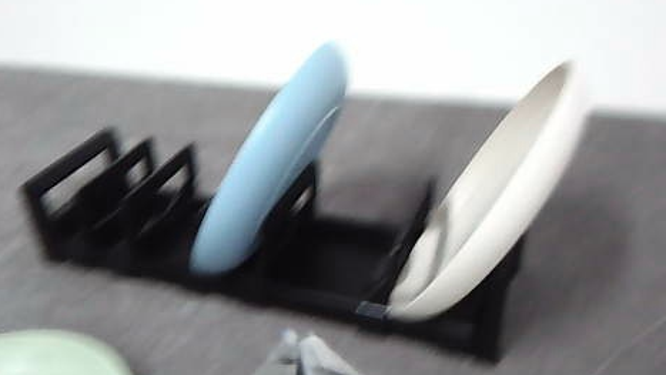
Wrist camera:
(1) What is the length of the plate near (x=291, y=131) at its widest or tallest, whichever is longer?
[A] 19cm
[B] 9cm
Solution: A
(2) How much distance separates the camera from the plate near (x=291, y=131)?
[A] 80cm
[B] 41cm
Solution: B
